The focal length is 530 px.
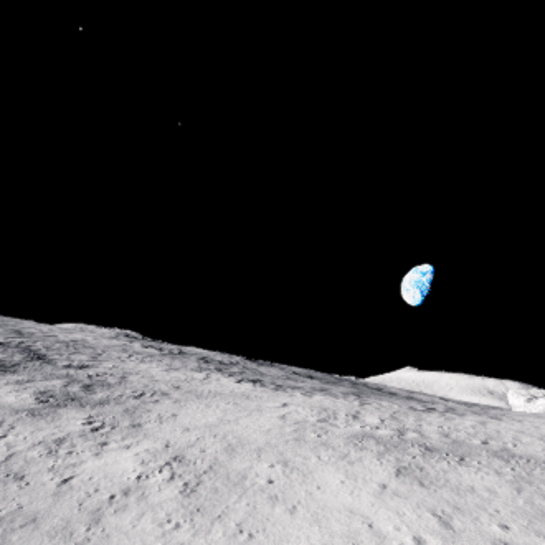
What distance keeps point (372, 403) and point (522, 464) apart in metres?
19.7

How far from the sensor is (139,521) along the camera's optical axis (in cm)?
1351

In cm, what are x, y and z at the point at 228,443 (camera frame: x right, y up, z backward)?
(-163, -689, -2097)

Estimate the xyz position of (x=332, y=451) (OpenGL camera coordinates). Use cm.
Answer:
(243, -708, -2017)

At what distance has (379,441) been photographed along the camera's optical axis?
21906mm

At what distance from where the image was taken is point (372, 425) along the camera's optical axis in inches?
1024

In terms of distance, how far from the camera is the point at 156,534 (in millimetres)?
12790

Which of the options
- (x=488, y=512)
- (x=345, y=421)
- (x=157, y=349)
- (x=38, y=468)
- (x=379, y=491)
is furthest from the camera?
(x=157, y=349)

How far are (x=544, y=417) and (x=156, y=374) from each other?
28.8 m

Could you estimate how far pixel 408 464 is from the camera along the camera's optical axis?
59.9 feet

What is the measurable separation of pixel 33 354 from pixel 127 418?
23241 millimetres

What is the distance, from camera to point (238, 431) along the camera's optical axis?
23185 millimetres

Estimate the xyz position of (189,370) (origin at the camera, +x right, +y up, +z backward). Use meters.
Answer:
(-7.62, -9.60, -50.78)

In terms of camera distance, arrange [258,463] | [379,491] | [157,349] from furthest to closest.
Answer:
[157,349] → [258,463] → [379,491]

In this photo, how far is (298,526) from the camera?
13.1 m

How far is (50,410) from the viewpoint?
24803 millimetres

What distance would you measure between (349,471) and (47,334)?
5919 cm

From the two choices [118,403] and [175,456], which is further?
[118,403]

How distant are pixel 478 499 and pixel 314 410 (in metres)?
16.5

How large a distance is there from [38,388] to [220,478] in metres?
16.7

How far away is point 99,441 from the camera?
2037 cm

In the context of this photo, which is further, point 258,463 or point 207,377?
point 207,377

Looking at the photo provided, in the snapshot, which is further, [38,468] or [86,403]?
[86,403]
